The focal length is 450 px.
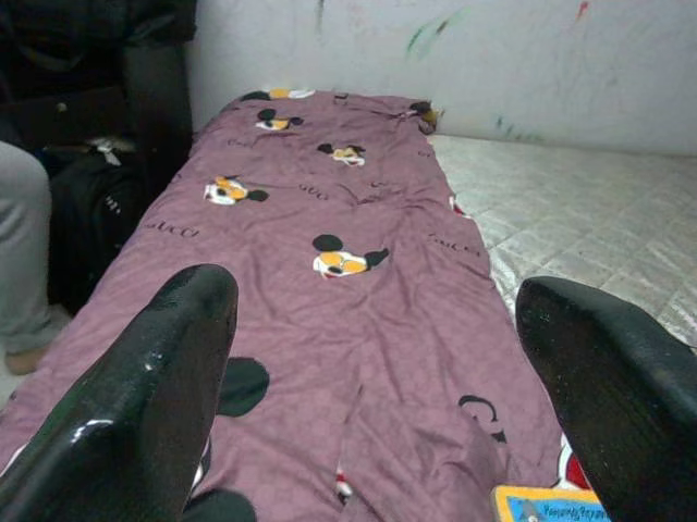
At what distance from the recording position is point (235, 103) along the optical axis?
4.096 feet

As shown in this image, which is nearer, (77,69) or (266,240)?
(266,240)

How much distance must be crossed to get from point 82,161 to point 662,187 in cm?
145.6

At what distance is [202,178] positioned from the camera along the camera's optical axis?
2.999ft

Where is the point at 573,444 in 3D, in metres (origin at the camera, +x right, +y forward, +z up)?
(0.041, 0.080, -0.034)

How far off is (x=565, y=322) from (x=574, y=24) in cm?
145.3

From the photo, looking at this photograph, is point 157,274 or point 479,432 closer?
point 479,432

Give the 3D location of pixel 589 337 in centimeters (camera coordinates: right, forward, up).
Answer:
(4.0, 7.3, -1.3)

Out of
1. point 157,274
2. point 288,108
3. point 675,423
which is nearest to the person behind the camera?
point 675,423

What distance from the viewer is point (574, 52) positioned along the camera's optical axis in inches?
49.79

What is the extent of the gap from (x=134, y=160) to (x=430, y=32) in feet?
2.84

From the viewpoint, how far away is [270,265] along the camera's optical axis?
0.70 metres

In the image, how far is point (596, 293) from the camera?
8.2cm

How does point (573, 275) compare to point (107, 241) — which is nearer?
point (573, 275)

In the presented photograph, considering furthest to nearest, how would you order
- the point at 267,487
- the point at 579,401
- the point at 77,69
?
the point at 77,69 > the point at 267,487 > the point at 579,401

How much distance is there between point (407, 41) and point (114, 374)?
53.65 inches

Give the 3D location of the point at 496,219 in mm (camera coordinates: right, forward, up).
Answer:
(306, 929, 86)

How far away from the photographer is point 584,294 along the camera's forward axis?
0.268 feet

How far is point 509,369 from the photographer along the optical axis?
0.54m

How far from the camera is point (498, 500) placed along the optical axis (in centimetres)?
40.2

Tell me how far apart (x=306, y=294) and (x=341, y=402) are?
0.673 ft

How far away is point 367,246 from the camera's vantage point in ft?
2.51

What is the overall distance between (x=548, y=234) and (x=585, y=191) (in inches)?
11.89
